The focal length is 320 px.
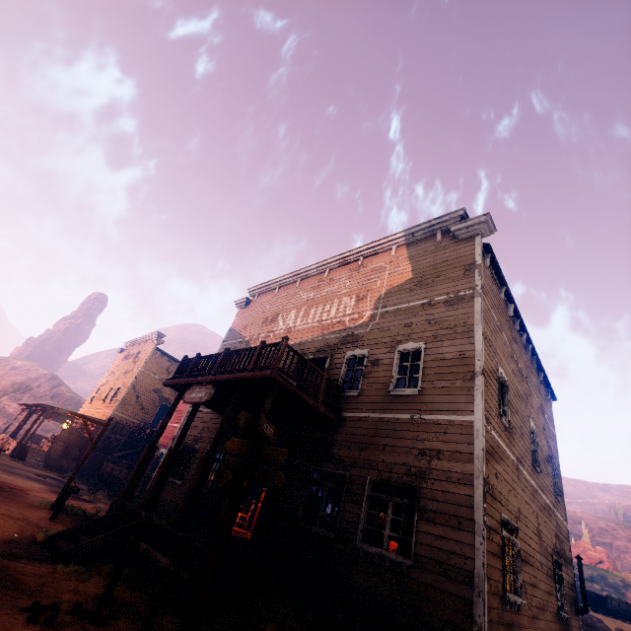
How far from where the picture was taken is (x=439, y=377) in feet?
28.5

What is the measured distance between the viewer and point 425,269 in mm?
11547

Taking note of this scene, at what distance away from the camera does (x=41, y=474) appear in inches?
739

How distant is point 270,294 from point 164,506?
11138 mm

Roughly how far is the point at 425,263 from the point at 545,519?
9.71 m

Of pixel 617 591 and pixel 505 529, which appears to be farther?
pixel 617 591

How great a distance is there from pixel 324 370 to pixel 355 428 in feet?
6.34

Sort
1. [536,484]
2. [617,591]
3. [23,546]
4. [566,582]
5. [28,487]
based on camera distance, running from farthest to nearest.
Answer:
1. [617,591]
2. [28,487]
3. [566,582]
4. [536,484]
5. [23,546]

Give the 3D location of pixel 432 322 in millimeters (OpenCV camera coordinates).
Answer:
(3677, 233, 9930)

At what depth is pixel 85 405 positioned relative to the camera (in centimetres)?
3206

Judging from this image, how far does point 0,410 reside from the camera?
54.0 m

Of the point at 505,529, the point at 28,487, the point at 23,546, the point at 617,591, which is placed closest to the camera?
the point at 23,546

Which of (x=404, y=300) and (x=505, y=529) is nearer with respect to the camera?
(x=505, y=529)

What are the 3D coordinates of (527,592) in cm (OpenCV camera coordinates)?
(520, 677, 772)

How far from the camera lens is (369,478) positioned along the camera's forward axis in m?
8.17

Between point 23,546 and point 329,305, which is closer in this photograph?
point 23,546

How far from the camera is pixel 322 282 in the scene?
611 inches

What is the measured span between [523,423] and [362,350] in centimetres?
598

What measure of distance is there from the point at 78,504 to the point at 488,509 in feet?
50.8

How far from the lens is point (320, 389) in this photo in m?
9.45

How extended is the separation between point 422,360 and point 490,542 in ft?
14.4

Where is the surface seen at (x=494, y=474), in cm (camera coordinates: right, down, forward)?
(421, 374, 741)

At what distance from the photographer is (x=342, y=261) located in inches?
598
